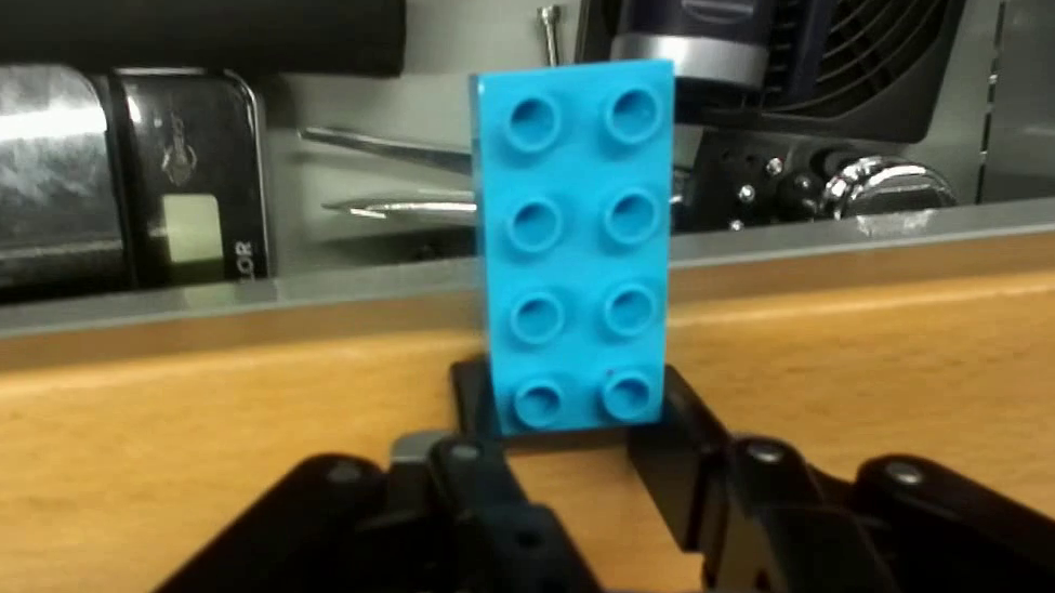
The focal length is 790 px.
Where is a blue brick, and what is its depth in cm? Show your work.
Position in the image: (582, 250)
Endpoints: (574, 66), (574, 430)
Apparent size = 430 - 66 = 364 px
Physical size: about 6.5 cm
Depth = focal length * physical size / apparent size = 790 * 6.5 / 364 = 14.1 cm
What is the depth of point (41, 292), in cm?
30.3
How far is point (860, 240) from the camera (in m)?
0.21
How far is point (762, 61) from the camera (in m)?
0.26
